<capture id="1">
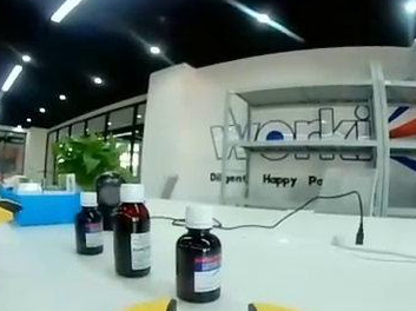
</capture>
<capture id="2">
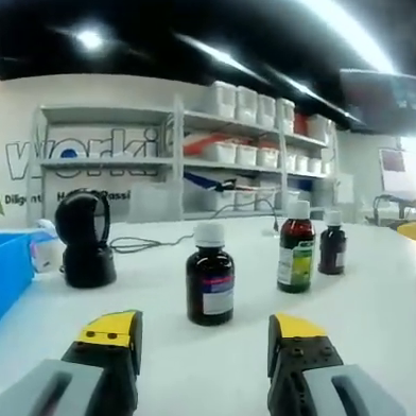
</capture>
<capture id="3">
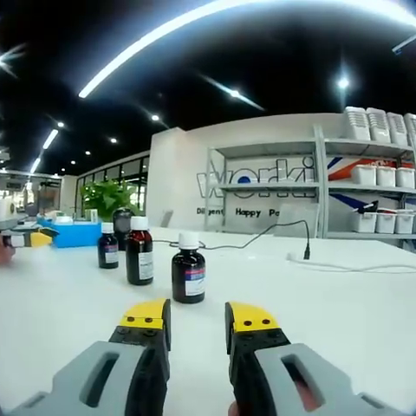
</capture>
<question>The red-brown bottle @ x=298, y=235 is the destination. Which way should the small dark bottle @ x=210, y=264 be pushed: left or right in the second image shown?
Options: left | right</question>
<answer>right</answer>
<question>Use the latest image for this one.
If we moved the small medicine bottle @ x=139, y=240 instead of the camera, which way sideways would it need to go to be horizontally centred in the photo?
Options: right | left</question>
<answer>right</answer>
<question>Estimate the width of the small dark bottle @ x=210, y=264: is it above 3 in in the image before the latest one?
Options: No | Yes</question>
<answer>No</answer>
